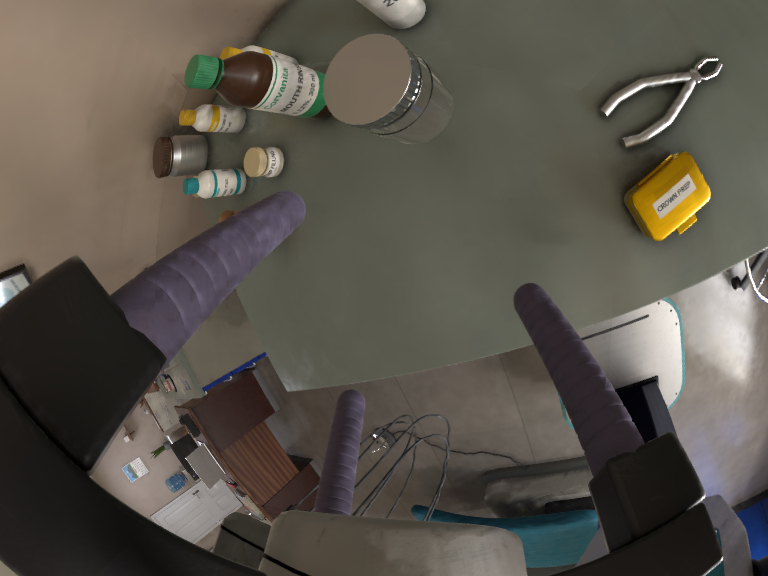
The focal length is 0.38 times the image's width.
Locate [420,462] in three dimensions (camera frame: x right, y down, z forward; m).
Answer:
(0.241, 1.150, 1.676)

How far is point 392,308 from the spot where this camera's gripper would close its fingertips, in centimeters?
19.6

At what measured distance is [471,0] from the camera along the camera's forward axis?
17.8 cm

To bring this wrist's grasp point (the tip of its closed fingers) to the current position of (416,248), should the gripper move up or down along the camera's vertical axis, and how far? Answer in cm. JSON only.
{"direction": "up", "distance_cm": 5.1}

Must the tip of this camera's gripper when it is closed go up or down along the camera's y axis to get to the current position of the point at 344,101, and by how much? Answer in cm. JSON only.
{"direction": "up", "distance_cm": 14.8}

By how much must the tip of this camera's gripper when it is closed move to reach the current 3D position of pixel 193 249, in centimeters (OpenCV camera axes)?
(-4.4, -1.9, -8.8)

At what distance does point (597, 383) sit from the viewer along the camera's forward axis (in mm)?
66

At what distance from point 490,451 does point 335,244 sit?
1.55m

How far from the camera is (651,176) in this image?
14.7 centimetres

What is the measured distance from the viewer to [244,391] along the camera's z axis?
216.6cm

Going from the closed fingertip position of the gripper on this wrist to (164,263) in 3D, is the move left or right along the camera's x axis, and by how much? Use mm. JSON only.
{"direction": "left", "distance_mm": 47}

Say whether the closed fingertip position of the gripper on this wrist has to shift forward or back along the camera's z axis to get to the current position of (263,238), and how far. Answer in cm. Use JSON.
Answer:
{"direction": "back", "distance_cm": 6.4}

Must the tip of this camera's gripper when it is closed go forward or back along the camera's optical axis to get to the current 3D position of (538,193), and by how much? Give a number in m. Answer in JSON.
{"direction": "forward", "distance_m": 0.081}

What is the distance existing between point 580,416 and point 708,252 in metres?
0.26

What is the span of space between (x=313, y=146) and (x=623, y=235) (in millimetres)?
348

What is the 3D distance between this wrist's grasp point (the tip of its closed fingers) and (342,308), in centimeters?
24.2

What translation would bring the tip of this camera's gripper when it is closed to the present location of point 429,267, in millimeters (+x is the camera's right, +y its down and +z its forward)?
(43, -32, 157)

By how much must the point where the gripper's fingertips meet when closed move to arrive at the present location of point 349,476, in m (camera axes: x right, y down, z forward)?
(-0.020, 0.078, -0.024)

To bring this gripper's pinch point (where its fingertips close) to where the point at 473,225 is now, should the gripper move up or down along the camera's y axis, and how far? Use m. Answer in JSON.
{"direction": "up", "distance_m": 0.069}

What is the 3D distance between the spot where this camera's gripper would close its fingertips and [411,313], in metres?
0.19
